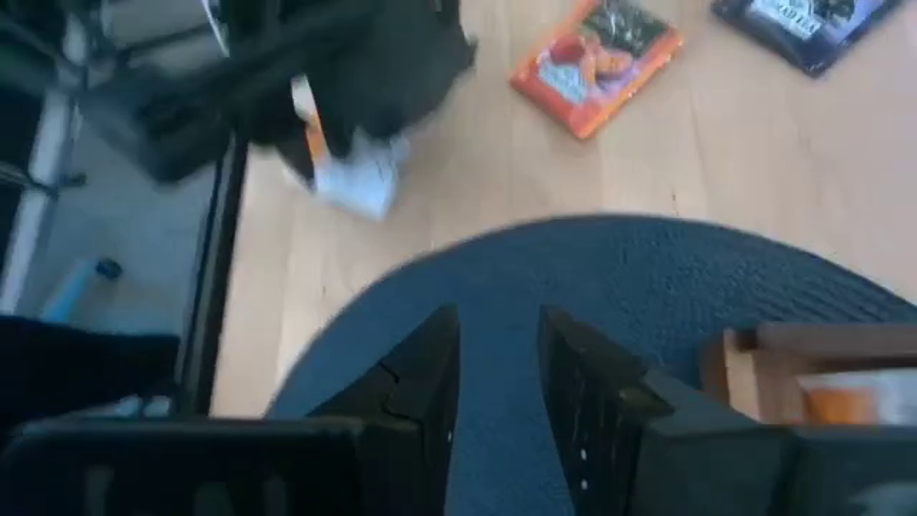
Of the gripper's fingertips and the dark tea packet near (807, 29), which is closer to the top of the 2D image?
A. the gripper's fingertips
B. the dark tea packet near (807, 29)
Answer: B
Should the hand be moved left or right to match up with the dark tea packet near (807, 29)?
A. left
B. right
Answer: B
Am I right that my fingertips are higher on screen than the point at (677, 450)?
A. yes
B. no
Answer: A
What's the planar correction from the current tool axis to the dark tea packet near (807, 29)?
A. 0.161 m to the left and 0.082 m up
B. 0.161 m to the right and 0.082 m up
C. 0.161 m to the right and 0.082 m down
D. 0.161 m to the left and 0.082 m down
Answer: B
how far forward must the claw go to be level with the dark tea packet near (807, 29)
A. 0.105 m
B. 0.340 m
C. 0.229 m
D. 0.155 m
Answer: D
